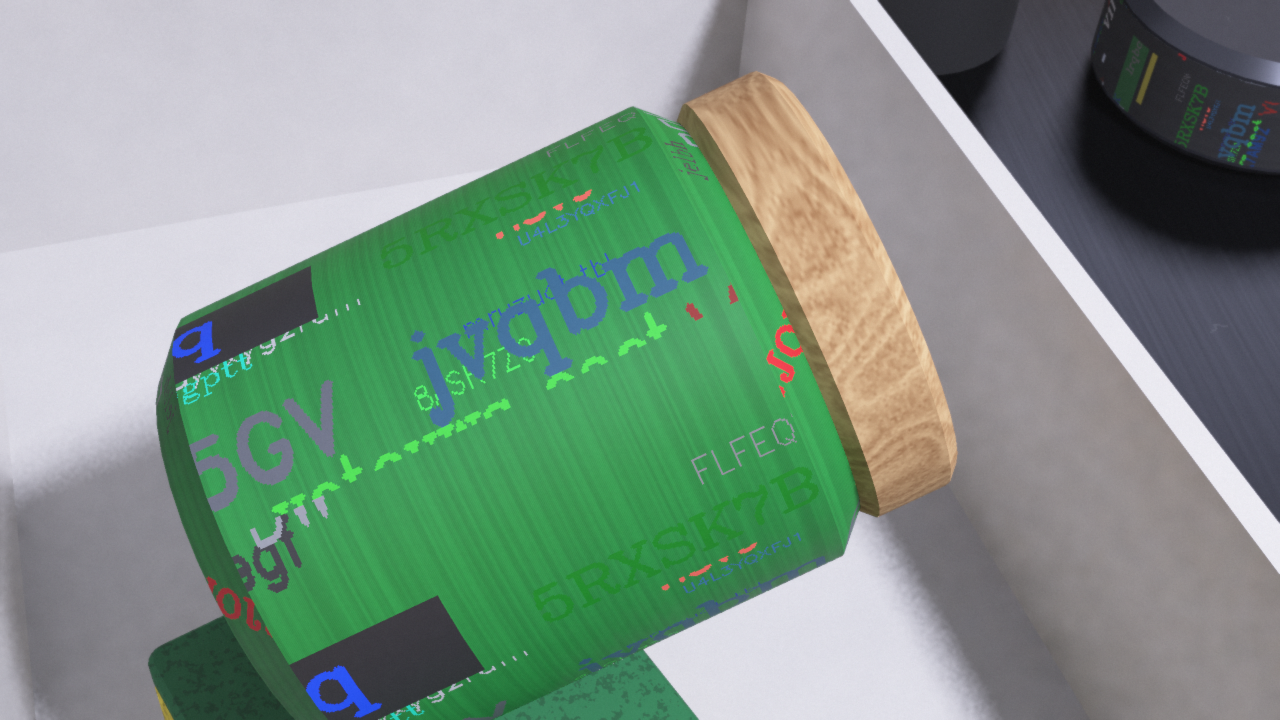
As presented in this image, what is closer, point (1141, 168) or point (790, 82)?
point (790, 82)

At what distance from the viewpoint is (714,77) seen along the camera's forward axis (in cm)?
40.9

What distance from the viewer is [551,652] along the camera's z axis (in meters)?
0.211

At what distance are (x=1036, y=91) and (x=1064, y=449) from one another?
0.185m

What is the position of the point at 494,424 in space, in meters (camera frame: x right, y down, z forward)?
(-0.018, 0.008, 0.198)

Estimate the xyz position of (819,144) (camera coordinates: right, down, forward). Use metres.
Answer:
(0.023, -0.028, 0.206)

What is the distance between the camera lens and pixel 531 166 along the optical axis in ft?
0.715

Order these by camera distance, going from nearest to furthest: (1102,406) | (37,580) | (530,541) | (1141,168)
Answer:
(530,541) → (1102,406) → (37,580) → (1141,168)

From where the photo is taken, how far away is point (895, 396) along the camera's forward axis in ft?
0.671

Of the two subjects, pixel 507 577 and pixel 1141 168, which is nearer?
pixel 507 577

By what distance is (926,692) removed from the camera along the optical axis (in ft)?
1.000

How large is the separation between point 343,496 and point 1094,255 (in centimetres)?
25.7

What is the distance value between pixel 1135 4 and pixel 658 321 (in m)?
0.276

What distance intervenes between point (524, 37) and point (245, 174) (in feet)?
0.246

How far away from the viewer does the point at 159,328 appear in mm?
360

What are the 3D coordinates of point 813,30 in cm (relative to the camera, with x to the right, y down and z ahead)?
(4.0, -7.5, 36.1)

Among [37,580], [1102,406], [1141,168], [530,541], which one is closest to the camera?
[530,541]

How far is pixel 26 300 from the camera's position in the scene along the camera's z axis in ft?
1.194

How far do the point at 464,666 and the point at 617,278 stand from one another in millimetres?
55

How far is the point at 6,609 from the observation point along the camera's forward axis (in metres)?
0.282

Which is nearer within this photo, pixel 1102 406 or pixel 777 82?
pixel 777 82

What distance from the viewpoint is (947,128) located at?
31.0 cm

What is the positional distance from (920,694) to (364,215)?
180 millimetres
